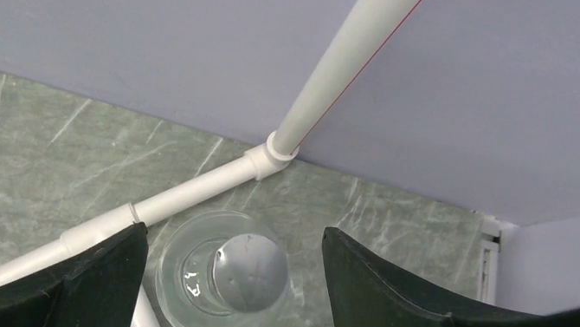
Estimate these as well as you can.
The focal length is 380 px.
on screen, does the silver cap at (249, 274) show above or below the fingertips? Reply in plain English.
The silver cap at (249, 274) appears below the fingertips in the photo.

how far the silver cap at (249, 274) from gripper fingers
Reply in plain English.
The straight-line distance between the gripper tips and the silver cap at (249, 274) is 0.8 in.

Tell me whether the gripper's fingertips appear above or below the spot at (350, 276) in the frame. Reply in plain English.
In the frame, the gripper's fingertips are above the spot at (350, 276).

